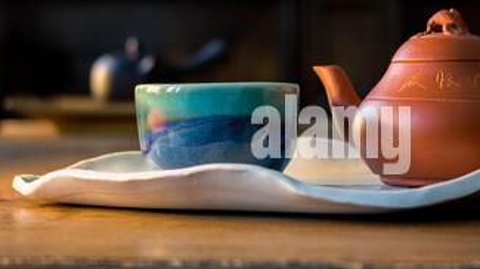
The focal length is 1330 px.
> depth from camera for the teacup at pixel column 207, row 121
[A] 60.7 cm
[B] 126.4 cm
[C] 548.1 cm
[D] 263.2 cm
[A] 60.7 cm
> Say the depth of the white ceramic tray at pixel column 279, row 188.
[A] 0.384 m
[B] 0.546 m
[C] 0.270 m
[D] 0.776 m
[B] 0.546 m
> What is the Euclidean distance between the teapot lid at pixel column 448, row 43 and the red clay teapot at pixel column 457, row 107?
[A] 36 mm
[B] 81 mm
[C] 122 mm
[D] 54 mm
[A] 36 mm
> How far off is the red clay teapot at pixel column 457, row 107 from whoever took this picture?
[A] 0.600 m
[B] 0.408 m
[A] 0.600 m
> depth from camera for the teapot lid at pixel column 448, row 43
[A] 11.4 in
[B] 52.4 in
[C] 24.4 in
[C] 24.4 in
